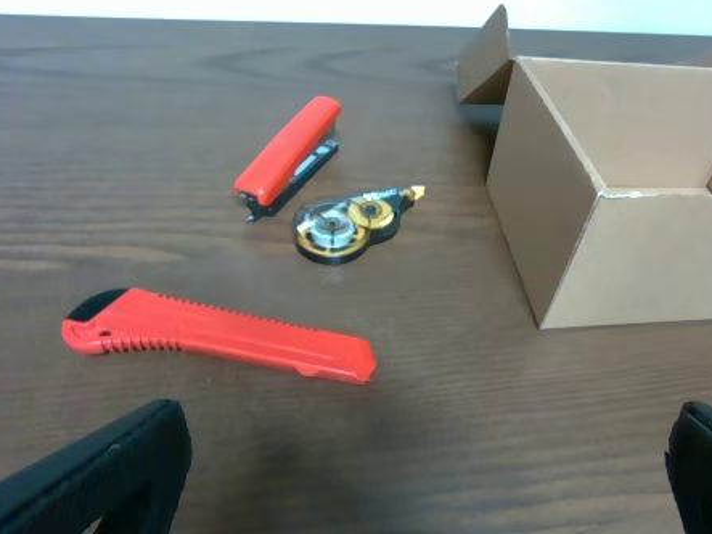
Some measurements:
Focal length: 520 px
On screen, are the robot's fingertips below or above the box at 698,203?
The robot's fingertips appear below the box at 698,203 in the camera image.
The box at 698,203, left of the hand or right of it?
Hmm, right.
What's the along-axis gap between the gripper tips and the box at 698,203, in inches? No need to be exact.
Approx. 6 in.
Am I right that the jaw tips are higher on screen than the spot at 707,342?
No.
